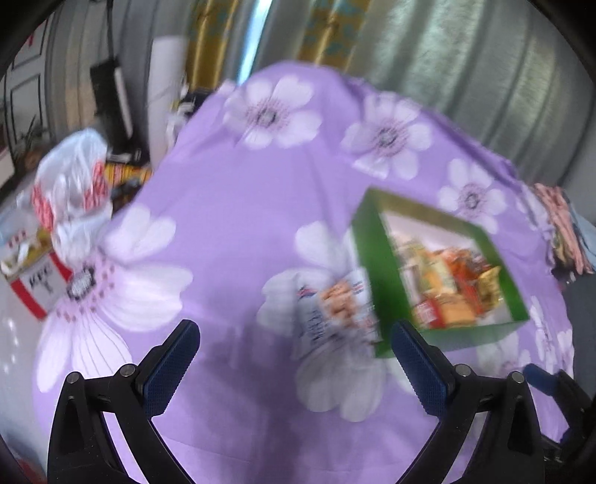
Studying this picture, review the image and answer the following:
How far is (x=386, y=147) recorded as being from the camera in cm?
48.5

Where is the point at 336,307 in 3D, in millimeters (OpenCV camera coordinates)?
(33, 43, 182)

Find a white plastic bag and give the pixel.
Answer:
(70, 186)

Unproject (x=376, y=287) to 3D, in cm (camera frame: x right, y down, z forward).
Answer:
(8.4, 3.5, 23.0)

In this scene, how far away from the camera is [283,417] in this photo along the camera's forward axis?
148mm

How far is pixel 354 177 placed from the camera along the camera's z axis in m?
0.443

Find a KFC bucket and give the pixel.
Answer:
(33, 276)

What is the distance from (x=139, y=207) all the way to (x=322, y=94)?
46.5 centimetres

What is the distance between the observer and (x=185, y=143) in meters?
0.352

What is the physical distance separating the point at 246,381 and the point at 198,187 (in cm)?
25.5

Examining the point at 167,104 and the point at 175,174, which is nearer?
the point at 175,174

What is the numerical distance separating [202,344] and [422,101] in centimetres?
110.0

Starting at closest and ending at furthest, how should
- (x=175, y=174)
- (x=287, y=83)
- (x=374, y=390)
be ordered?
(x=374, y=390), (x=175, y=174), (x=287, y=83)

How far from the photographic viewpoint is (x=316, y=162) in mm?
433

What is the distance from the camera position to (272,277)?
9.24 inches

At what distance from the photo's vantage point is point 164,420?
0.117 meters

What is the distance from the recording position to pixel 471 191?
48.3cm

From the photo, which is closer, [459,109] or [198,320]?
[198,320]

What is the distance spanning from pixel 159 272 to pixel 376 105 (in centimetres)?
53.0
